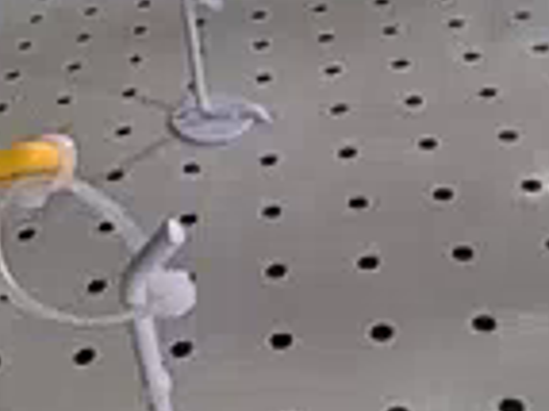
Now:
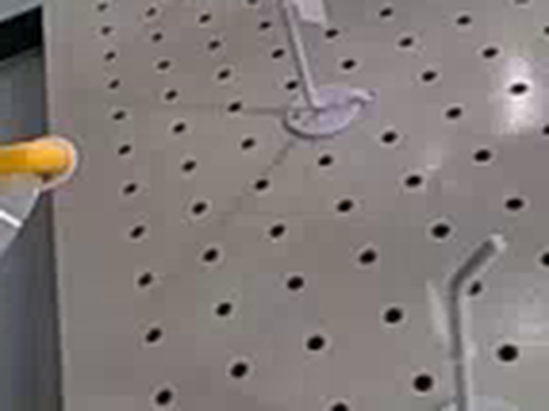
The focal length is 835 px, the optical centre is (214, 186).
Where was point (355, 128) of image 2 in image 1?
[237, 143]
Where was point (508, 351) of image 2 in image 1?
out of view
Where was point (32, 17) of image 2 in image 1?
out of view
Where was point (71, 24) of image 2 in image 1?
out of view
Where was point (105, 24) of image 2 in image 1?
out of view
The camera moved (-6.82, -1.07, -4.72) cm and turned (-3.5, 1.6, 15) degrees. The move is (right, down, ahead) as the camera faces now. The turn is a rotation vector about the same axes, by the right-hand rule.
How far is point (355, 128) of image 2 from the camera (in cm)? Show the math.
In image 1: (237, 143)
Lens distortion: small
Without the rotation = (237, 143) rotated by (3.5, -1.6, -15) degrees = (195, 91)
Parallax in x = 195 − 355 = -160 px
Pixels from centre = 195 − 214 = -19 px
Depth = (focal length × move right − pixels from centre × move ahead) ÷ parallax = (835 × (-6.82) − (-19) × (-4.72)) ÷ (-160) = (-5694.7 − 89.68) ÷ (-160) = -5784.38 ÷ (-160) = 36.2 cm
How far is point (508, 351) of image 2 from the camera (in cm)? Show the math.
In image 1: out of view, so can't triangulate
Estimated depth ≈ 27.1 cm
